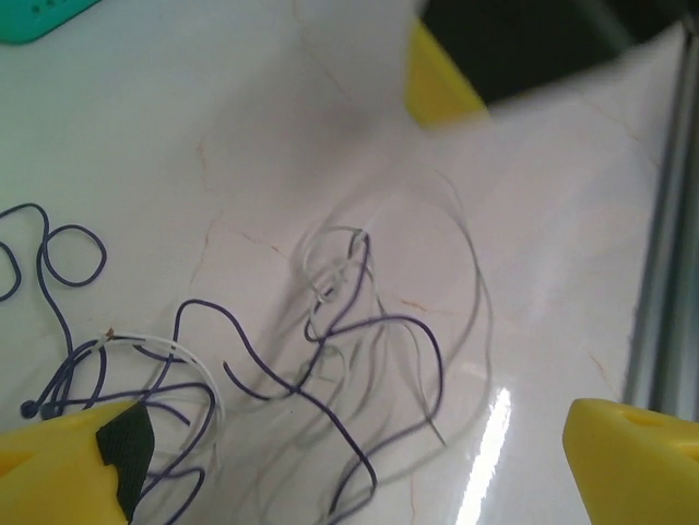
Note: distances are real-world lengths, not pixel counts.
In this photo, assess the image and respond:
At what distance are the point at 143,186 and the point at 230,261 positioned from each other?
0.063m

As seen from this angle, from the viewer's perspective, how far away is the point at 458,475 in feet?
0.615

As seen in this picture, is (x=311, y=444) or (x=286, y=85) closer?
(x=311, y=444)

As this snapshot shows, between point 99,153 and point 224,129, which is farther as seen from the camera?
point 224,129

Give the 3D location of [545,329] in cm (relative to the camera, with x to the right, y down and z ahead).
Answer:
(10.5, 3.6, 22.9)

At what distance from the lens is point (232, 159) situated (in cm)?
24.2

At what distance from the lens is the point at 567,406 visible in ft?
0.694

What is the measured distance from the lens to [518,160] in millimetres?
285

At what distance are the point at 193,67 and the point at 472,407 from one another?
10.06 inches

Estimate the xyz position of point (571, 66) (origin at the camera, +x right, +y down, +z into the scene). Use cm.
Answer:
(5.4, -4.8, 10.4)

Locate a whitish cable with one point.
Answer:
(163, 348)

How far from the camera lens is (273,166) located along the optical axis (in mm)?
245

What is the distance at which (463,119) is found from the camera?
12.7cm

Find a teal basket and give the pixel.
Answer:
(37, 16)

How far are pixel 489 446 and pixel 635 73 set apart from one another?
343 mm

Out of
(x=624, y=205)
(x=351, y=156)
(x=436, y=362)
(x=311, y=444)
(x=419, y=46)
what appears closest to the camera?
(x=419, y=46)

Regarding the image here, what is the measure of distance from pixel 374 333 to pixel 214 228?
0.097 m

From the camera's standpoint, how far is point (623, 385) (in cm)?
22.2

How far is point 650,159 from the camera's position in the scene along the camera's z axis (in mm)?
311

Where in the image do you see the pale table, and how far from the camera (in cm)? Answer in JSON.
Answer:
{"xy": [545, 219], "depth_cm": 26.5}
